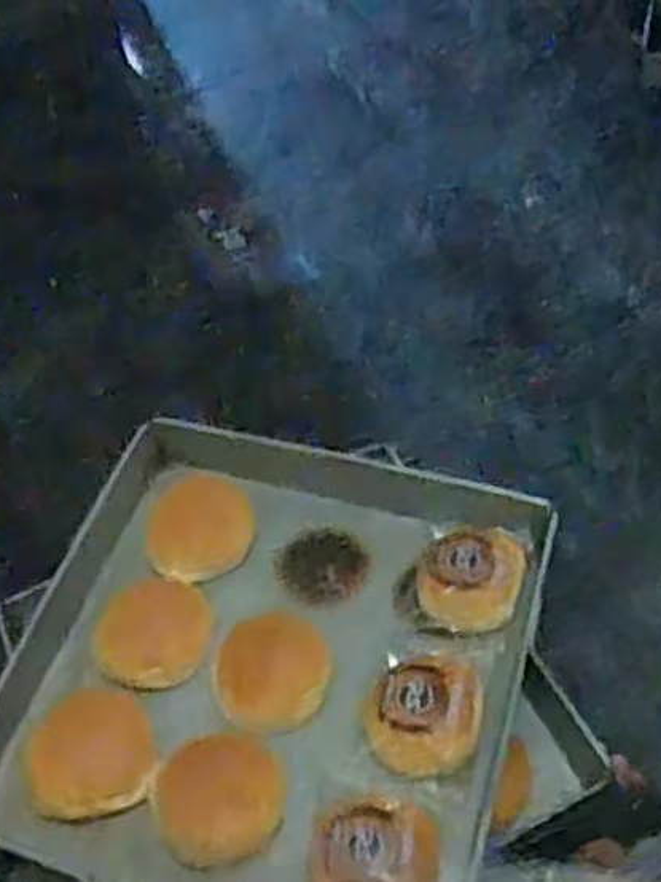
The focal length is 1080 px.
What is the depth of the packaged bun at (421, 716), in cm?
87.3
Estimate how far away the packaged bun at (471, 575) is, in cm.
95.4
